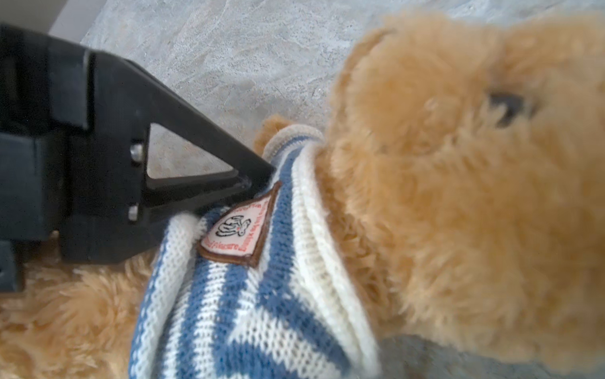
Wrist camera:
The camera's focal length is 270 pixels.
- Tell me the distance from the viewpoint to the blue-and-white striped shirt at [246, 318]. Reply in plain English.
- The blue-and-white striped shirt at [246, 318] lies at roughly 2.8 in from the camera.
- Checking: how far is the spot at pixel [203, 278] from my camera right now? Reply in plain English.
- The spot at pixel [203, 278] lies at roughly 3.5 in from the camera.
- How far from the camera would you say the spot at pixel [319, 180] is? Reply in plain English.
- The spot at pixel [319, 180] has a depth from the camera of 3.7 in.
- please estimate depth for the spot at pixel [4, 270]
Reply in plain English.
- The range from the camera to the spot at pixel [4, 270] is 2.5 in.
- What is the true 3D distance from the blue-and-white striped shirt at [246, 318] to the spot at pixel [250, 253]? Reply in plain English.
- The blue-and-white striped shirt at [246, 318] and the spot at pixel [250, 253] sit about 0.8 in from each other.
